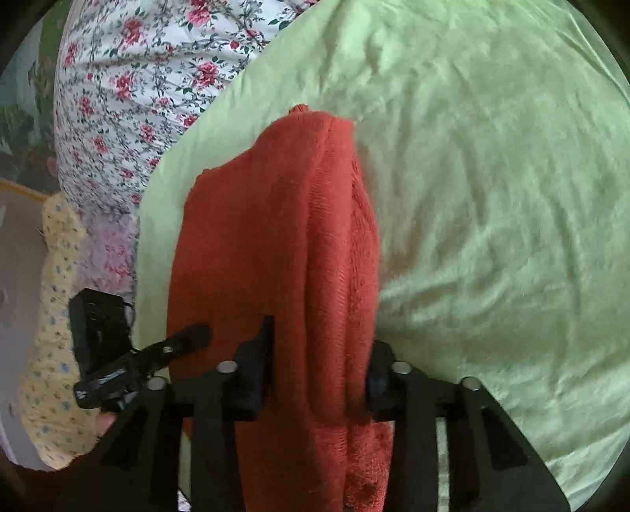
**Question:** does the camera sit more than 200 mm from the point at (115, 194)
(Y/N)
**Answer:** Y

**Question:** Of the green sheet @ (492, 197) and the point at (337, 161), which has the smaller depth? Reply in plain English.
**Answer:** In the comparison between the green sheet @ (492, 197) and the point at (337, 161), the closer to the camera is the green sheet @ (492, 197).

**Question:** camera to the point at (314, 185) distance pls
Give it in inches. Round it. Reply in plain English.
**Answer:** The range from the camera to the point at (314, 185) is 4 in.

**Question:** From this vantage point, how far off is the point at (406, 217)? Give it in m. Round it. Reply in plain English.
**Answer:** From where the picture was taken, the point at (406, 217) is about 0.10 m away.

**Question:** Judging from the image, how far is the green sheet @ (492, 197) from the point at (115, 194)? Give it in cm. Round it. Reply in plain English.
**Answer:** A straight line from the green sheet @ (492, 197) to the point at (115, 194) would be 72 cm long.

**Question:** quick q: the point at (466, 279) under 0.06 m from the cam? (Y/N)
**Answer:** N

